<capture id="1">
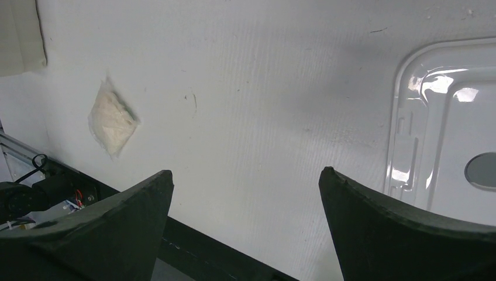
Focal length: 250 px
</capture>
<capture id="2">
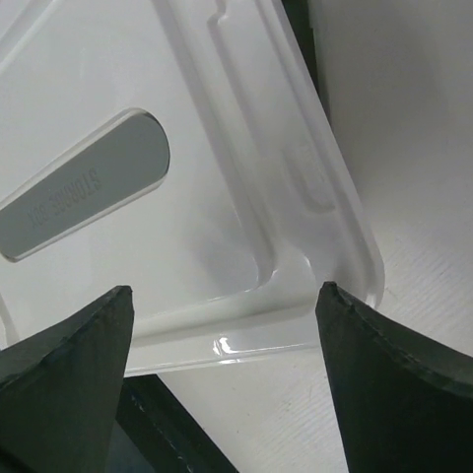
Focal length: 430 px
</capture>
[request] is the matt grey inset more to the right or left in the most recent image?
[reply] left
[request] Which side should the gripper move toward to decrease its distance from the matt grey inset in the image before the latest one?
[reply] right
